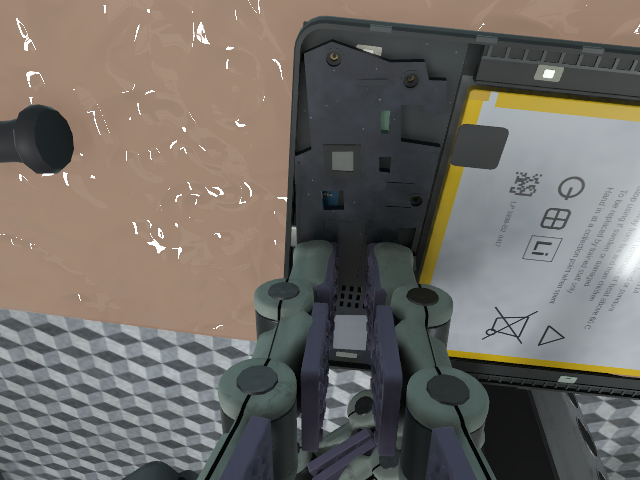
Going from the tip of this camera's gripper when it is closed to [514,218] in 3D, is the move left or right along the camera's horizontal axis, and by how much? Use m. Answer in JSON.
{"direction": "right", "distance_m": 0.047}

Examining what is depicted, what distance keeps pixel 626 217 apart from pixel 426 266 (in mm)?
57

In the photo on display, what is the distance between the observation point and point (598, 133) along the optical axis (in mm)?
125

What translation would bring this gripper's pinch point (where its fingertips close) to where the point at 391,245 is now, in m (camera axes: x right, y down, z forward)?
(0.012, -0.016, 0.006)

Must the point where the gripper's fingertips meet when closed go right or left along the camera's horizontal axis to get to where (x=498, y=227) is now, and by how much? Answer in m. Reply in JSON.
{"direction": "right", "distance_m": 0.043}

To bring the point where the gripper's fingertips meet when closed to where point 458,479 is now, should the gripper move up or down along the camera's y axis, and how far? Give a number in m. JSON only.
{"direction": "down", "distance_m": 0.018}

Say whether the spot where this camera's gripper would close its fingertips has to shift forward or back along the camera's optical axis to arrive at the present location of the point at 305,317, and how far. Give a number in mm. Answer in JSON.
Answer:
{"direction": "back", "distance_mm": 26}

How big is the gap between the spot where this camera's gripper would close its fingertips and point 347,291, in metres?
0.023

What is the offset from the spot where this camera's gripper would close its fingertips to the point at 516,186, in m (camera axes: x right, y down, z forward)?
(0.045, -0.033, -0.003)

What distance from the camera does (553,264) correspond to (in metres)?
0.151

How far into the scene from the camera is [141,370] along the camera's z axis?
4.749 ft

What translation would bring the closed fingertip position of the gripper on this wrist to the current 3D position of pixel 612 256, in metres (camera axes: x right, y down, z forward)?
(0.079, -0.013, 0.009)

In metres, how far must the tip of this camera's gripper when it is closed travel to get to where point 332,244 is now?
0.020

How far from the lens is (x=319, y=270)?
0.132 meters

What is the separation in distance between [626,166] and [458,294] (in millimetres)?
60

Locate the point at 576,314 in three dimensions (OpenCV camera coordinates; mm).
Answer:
(85, 25, 163)

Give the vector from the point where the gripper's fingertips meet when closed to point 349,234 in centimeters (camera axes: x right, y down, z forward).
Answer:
(0.0, -2.0, 0.9)

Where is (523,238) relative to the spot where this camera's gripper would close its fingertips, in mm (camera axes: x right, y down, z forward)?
(51, -19, 7)

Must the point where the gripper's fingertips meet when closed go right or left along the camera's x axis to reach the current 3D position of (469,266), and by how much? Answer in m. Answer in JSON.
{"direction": "right", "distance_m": 0.038}

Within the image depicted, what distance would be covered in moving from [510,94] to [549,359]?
103mm
